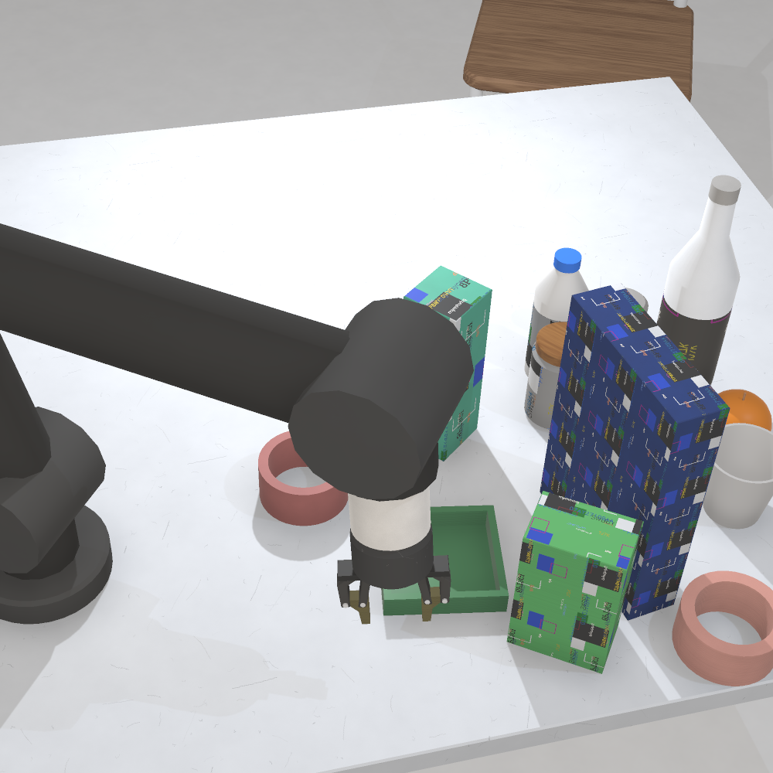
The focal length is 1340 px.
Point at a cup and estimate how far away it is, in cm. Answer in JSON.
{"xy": [744, 462], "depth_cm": 144.8}
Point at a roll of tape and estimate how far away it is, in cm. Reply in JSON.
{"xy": [715, 651], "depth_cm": 125.5}
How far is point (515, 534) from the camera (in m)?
1.41
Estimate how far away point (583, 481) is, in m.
1.35
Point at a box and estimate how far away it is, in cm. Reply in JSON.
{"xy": [634, 435], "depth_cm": 122.5}
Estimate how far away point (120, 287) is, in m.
1.04
